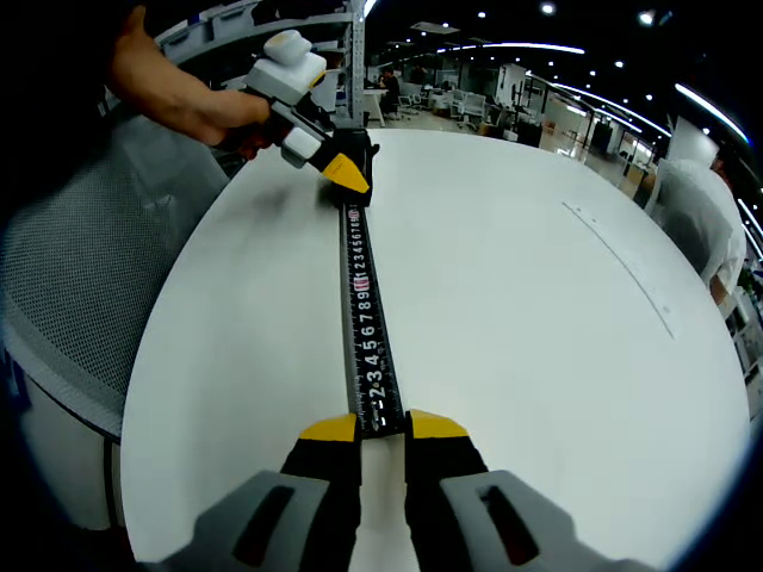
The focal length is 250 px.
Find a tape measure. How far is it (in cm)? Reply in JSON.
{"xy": [372, 378], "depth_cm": 13.0}
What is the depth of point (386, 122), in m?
3.82
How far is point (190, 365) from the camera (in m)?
0.14
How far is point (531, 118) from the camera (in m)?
3.34
